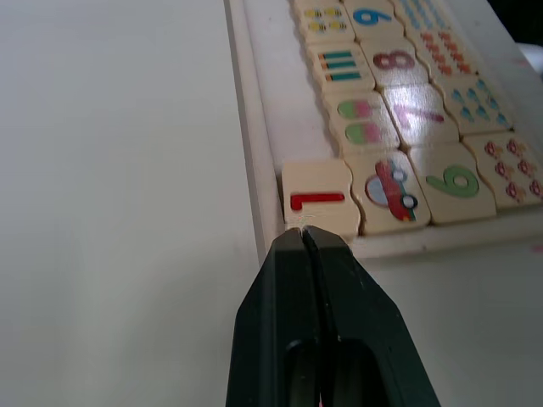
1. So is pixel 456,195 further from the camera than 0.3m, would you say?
no
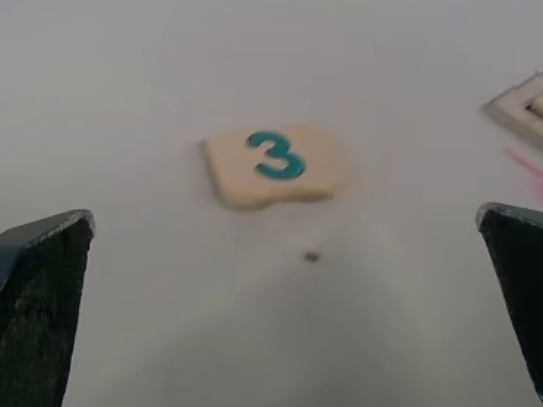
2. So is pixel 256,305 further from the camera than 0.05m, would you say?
yes
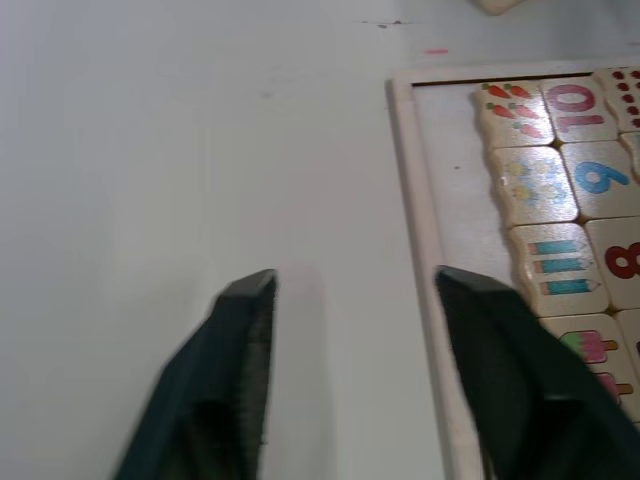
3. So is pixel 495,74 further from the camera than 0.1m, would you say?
yes
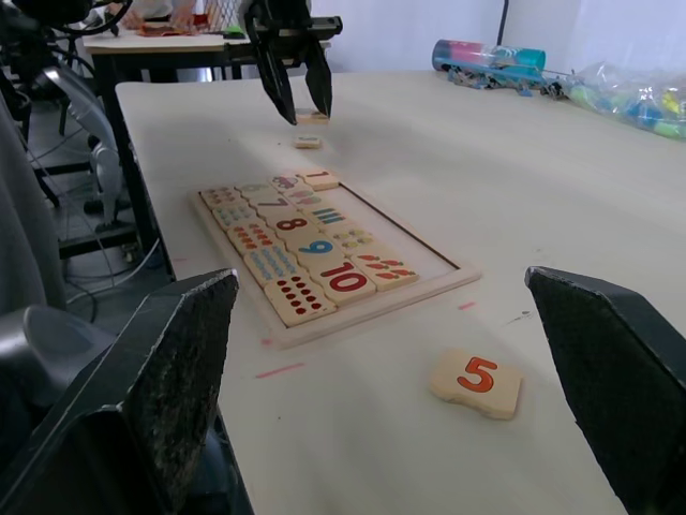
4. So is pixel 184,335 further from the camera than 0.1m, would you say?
no
